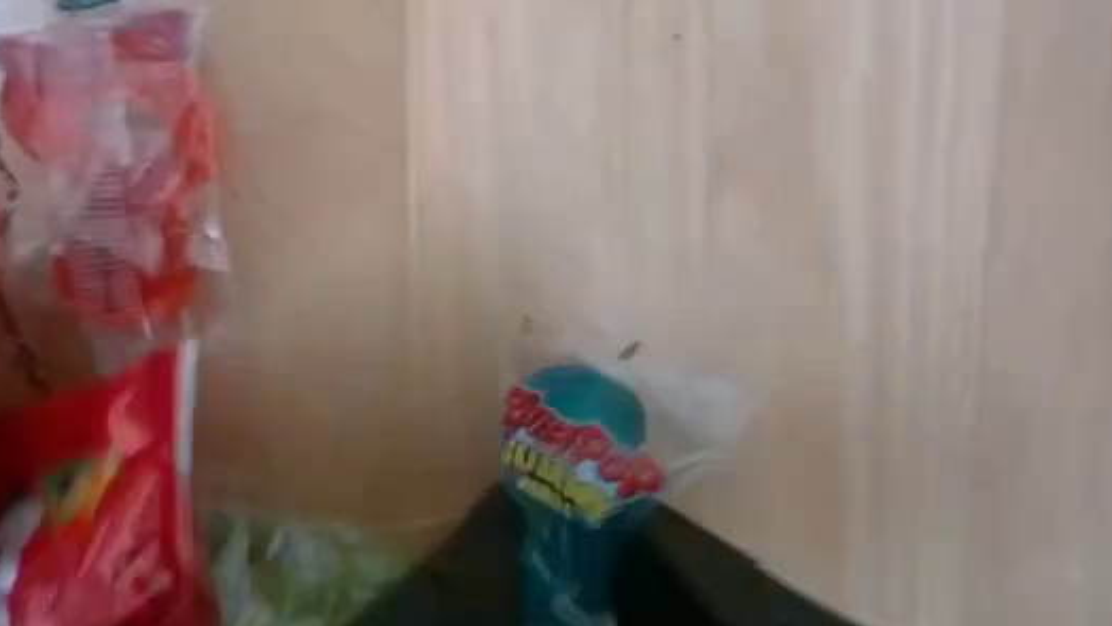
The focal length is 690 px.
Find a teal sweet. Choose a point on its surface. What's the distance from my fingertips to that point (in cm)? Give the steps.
Where the fingertips would meet: pixel (567, 505), depth ≈ 10.9 cm
Teal sweet: pixel (580, 476), depth ≈ 8.4 cm
Forward = object depth - fingertip depth = 8.4 - 10.9 = -2.5 cm
Right of the fingertips ≈ -0.1 cm
Down from the fingertips ≈ -0.8 cm
Distance = √(forward² + right² + down²) = √((-2.5)² + (-0.1)² + (-0.8)²) = 2.6 cm
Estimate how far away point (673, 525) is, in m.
0.09
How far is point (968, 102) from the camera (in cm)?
10.5
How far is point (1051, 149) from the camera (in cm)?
10.6
